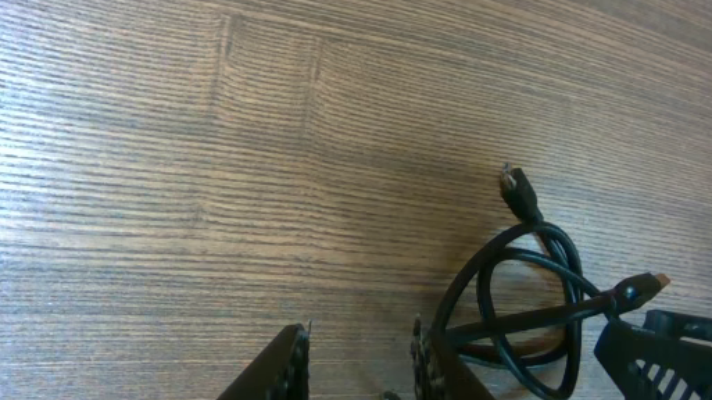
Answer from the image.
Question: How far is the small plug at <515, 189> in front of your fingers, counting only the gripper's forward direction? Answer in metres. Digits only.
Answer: 0.126

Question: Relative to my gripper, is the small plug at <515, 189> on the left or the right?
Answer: right

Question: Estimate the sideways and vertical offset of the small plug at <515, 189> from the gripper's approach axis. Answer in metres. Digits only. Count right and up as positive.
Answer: [0.072, -0.023]

